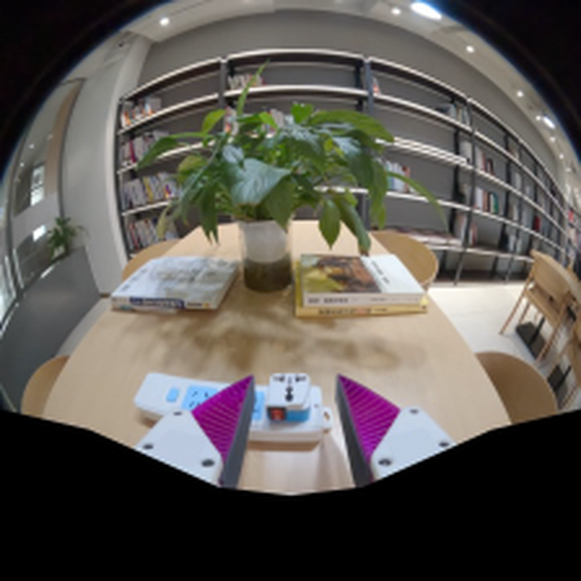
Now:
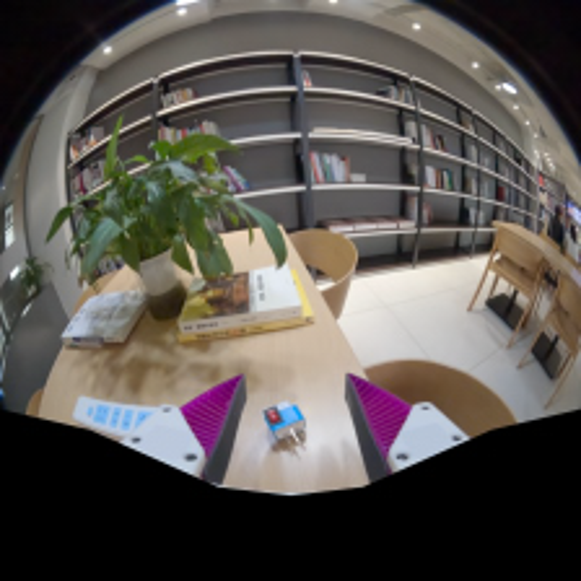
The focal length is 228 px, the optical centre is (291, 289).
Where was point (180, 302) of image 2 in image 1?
[287, 276]
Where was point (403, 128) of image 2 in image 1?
[458, 147]
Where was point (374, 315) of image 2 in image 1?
hidden
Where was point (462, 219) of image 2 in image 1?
[502, 244]
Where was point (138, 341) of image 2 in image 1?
[234, 310]
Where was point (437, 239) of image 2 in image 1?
[477, 261]
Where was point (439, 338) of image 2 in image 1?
hidden
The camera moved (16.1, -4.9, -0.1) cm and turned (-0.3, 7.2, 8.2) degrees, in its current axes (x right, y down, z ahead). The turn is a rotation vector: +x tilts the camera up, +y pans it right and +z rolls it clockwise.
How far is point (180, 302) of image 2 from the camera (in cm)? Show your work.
In image 1: (287, 276)
Lens distortion: too large to triangulate
Depth by eye ~ 42.2 cm
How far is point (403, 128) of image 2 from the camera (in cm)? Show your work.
In image 1: (458, 147)
Lens distortion: too large to triangulate
Depth by eye ~ 157.3 cm
